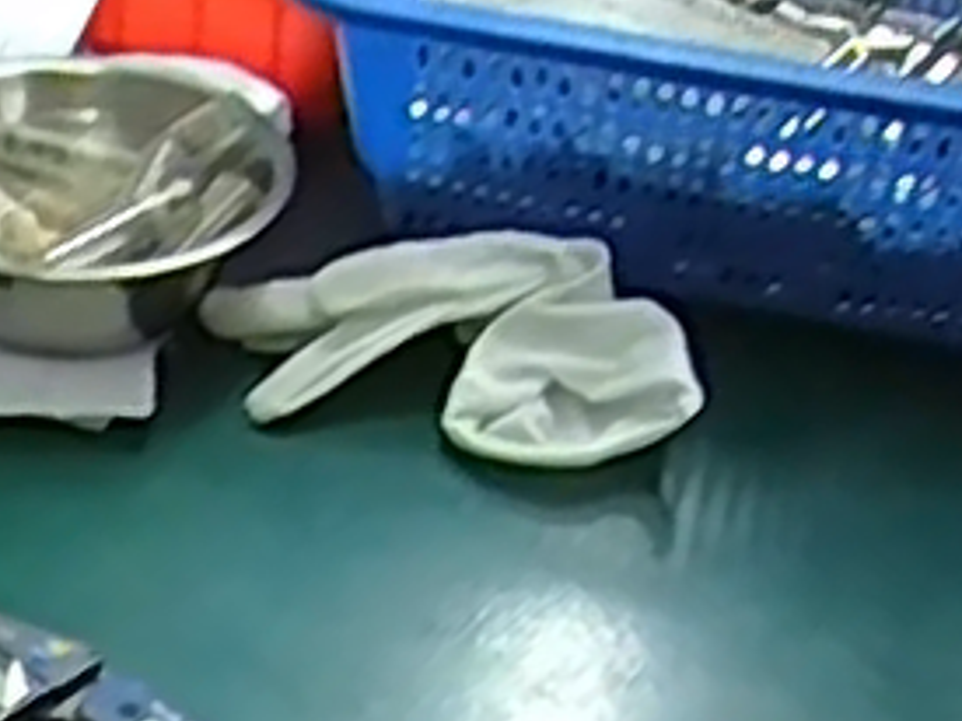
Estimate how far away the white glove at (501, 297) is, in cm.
58.7
